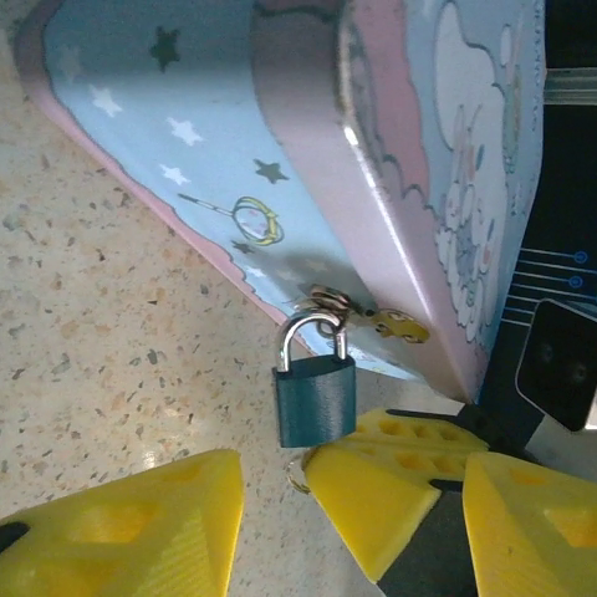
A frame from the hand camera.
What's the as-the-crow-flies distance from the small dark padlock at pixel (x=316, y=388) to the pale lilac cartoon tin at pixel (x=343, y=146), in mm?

The distance is about 83 mm.

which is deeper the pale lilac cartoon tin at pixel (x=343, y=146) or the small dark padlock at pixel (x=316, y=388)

I'd go with the small dark padlock.

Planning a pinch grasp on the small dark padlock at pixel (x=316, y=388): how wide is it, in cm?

About 2.4 cm.

